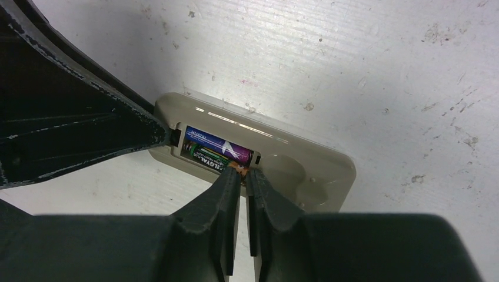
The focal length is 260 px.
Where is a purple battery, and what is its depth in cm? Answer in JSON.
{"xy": [226, 148], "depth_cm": 15.5}
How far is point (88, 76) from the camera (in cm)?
11.9
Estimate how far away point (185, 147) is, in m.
0.163
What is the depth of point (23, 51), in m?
0.100
